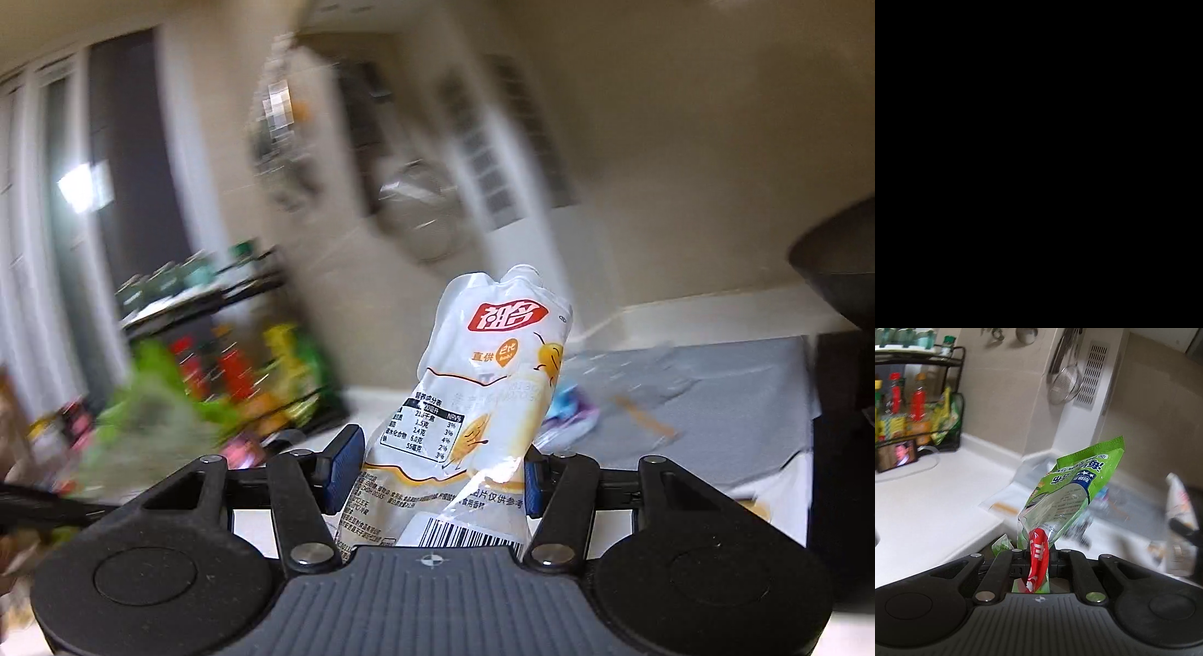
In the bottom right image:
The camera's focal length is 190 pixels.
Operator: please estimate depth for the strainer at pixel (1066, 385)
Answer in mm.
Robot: 536 millimeters
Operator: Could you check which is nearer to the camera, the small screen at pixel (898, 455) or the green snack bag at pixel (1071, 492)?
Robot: The green snack bag
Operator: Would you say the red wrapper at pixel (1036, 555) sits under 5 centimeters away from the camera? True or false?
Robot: False
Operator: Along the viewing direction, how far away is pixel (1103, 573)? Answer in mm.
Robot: 82 millimeters
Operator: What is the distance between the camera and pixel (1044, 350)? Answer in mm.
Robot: 437 millimeters
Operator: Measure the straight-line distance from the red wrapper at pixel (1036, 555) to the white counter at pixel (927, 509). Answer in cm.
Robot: 34.7 centimeters
